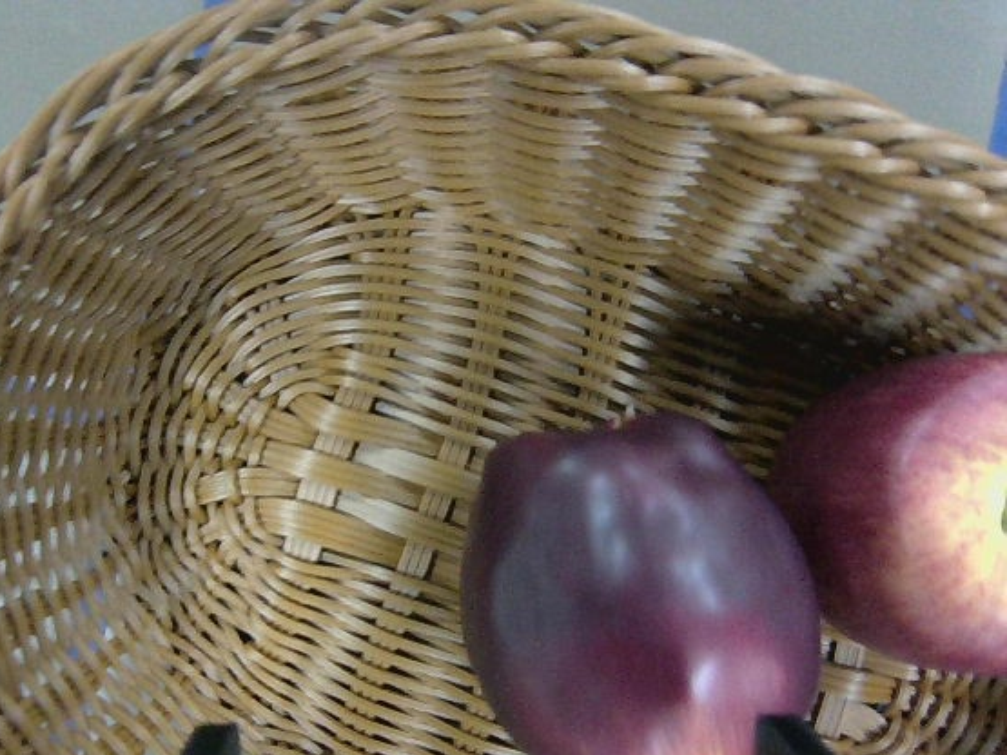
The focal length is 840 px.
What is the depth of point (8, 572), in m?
0.211
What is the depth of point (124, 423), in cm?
24.0
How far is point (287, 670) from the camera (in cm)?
24.4
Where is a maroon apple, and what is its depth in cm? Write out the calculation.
Position in the image: (641, 607)
Endpoints: (467, 636), (811, 584)
Span in the image = sqrt((811 - 467)^2 + (636 - 584)^2) = 348 px
Physical span ≈ 7.6 cm
Distance = focal length * physical span / span in the image = 840 * 7.6 / 348 = 18.3 cm
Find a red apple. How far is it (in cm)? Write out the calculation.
Position in the image: (888, 481)
Endpoints: (888, 367), (888, 652)
Span in the image = 652 - 367 = 285 px
Physical span ≈ 6.6 cm
Distance = focal length * physical span / span in the image = 840 * 6.6 / 285 = 19.5 cm
